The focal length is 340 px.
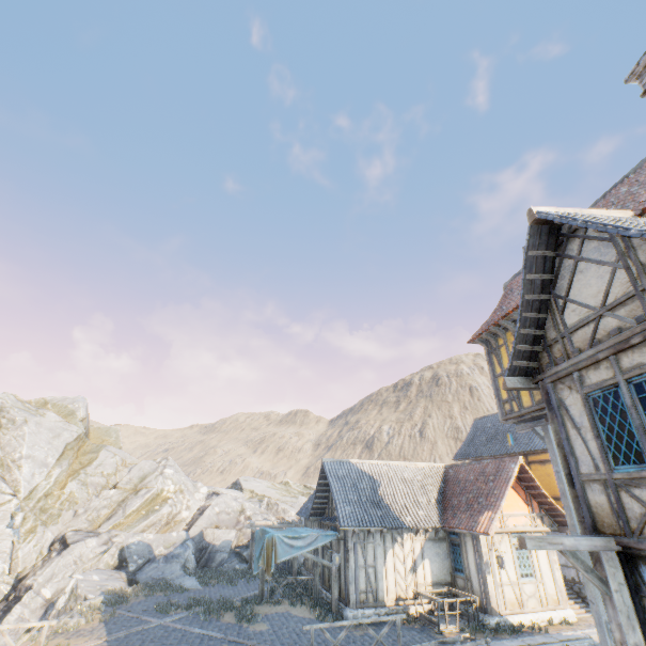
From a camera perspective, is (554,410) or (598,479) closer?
(598,479)

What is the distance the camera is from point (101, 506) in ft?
80.7

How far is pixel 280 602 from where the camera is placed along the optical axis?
15818 millimetres

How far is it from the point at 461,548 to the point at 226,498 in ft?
67.1

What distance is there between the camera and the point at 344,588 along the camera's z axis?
14906 millimetres

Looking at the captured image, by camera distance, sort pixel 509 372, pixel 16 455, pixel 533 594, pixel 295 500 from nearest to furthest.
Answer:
pixel 509 372 → pixel 533 594 → pixel 16 455 → pixel 295 500

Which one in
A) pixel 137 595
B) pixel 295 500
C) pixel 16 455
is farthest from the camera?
pixel 295 500

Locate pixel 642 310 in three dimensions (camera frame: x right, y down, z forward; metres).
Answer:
(4.99, -0.19, 5.42)

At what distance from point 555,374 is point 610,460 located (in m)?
1.80

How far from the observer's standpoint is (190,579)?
1908 cm

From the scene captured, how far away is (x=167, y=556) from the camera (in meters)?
21.1

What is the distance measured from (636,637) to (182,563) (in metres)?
23.2

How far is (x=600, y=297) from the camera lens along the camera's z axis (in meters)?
6.19

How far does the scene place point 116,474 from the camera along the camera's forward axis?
93.9 feet

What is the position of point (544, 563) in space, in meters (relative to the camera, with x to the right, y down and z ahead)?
(9.88, 10.77, 15.27)

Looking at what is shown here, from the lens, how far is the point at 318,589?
1692 centimetres

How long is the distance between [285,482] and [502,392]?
3609 cm

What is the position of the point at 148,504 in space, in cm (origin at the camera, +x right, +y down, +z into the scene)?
(-1303, 1361, 2517)

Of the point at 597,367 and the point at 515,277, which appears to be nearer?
the point at 597,367

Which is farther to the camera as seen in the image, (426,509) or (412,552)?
(426,509)

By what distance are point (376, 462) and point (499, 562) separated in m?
6.99

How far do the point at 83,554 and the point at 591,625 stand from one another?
87.1 feet

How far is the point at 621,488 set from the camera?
557cm
